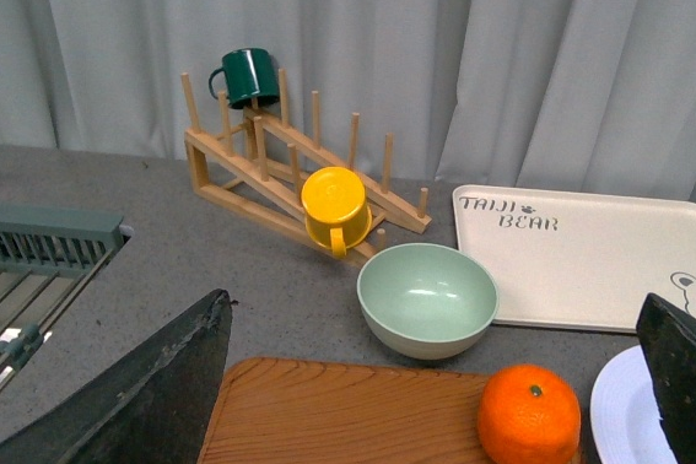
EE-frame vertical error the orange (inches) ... 8.7 down
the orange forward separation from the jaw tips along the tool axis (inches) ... 6.0
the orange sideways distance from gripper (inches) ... 3.6 to the right
